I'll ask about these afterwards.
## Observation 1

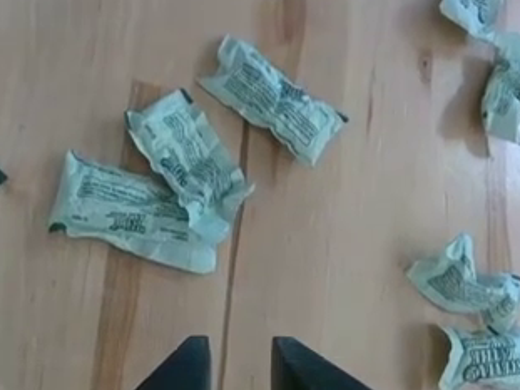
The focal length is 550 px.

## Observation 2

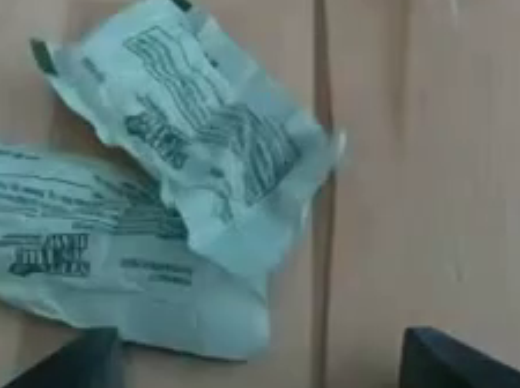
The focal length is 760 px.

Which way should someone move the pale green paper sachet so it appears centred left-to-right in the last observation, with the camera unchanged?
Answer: Right
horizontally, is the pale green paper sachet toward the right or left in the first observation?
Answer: Left
